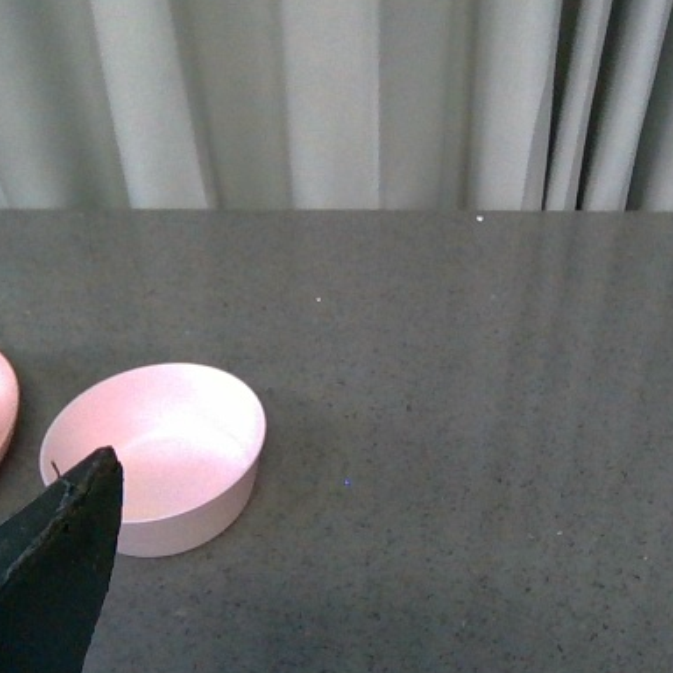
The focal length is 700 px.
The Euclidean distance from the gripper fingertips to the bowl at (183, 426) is 35.8 cm.
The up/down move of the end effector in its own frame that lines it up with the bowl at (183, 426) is 21.1 cm down.
